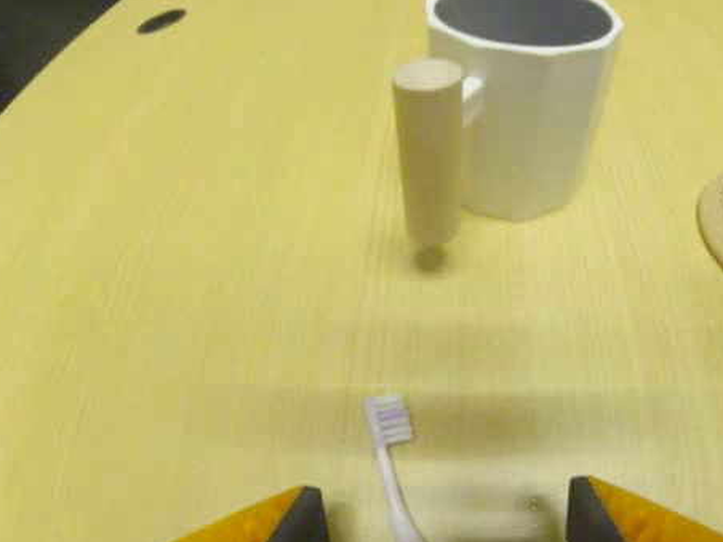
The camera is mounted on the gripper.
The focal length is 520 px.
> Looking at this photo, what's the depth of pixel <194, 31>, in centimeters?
Somewhere near 44.4 centimeters.
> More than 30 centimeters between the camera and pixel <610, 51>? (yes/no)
no
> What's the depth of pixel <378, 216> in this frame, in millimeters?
Estimated at 257 millimeters.
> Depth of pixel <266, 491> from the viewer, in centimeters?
18.1 centimeters from the camera.
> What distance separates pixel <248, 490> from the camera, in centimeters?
The camera is 18.2 centimeters from pixel <248, 490>.
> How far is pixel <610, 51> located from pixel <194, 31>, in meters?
Just about 0.426 meters.
